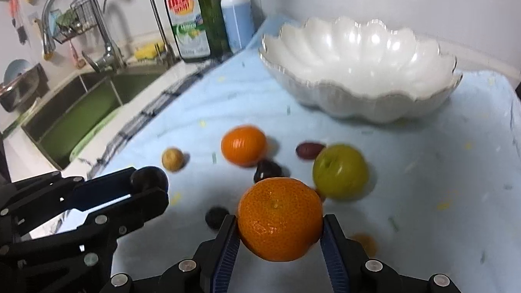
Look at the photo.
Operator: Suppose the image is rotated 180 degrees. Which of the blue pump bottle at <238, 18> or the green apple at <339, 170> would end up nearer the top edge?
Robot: the green apple
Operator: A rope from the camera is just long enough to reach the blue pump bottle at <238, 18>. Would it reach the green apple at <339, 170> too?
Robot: yes
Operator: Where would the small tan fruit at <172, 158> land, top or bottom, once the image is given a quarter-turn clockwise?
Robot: top
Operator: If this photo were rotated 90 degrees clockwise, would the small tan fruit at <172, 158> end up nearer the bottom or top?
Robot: top
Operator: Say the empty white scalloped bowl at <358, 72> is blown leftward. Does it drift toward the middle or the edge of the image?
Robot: the middle
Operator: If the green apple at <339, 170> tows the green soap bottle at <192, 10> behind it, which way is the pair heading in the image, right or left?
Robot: right
